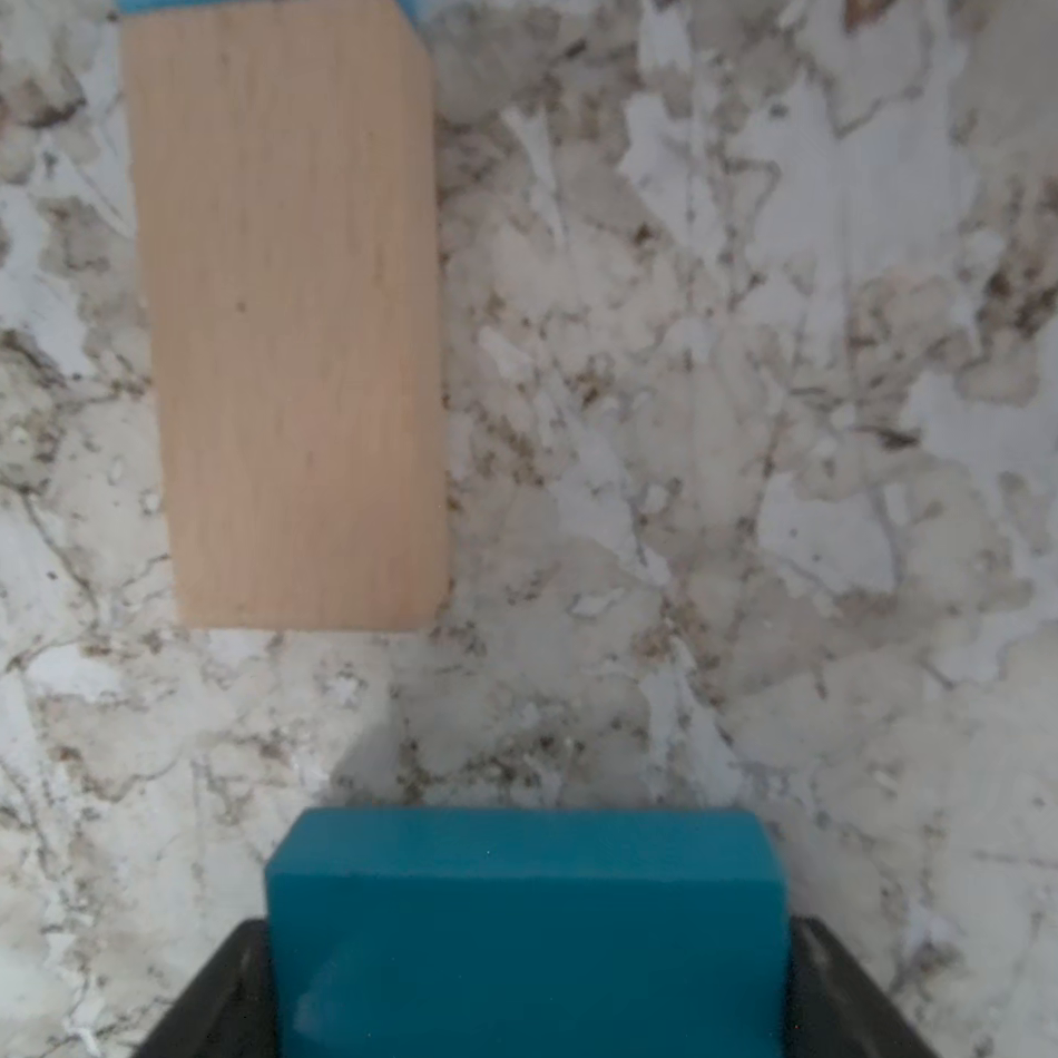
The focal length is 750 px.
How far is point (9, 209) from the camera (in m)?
0.095
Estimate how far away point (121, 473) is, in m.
0.099
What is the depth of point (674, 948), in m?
0.080
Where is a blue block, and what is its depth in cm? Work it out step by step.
Position in the image: (509, 958)
Edge pixels: (272, 958), (786, 964)
Apparent size = √((786 − 272)² + (964 − 958)²) = 514 px
Actual size ≈ 5.7 cm
Depth = focal length × actual size / apparent size = 750 × 5.7 / 514 = 8.3 cm
